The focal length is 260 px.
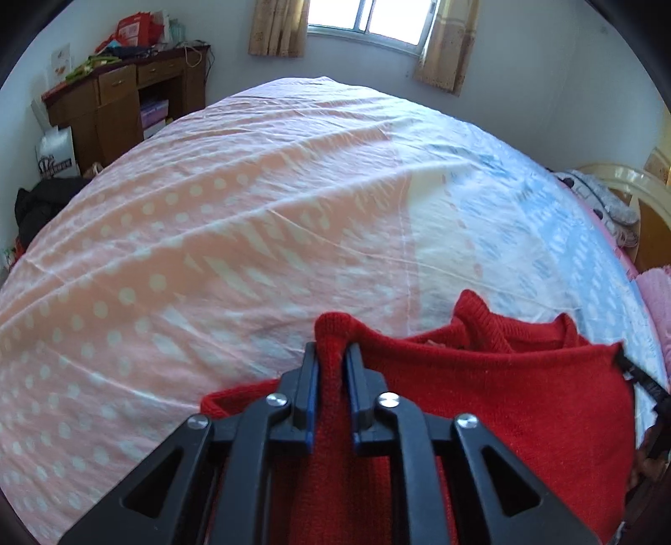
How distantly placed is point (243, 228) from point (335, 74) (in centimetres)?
188.3

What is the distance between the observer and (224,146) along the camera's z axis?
22.3 cm

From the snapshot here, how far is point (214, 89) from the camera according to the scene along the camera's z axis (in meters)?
1.400

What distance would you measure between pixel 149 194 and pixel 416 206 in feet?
0.789

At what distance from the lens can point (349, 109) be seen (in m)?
0.443

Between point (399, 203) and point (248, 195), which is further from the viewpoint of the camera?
point (399, 203)

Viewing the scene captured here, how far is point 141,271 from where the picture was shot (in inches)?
4.42

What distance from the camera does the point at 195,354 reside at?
101 mm

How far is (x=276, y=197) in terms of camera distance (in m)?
0.171

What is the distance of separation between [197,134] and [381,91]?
5.693ft

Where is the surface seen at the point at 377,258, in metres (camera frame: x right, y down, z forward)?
(0.035, -0.019, 0.174)

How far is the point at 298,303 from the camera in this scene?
0.139m

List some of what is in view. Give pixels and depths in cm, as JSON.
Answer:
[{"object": "red sweater", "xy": [503, 390], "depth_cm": 11.6}, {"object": "bedspread", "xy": [251, 234], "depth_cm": 14.4}, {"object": "neckline", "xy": [474, 318], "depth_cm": 14.1}]

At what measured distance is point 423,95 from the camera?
4.410 ft

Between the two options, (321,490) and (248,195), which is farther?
(248,195)

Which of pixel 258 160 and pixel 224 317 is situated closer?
pixel 224 317

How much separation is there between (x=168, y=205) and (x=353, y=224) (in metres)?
0.138

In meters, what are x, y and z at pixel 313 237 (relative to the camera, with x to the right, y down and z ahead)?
(-0.009, -0.032, 0.164)
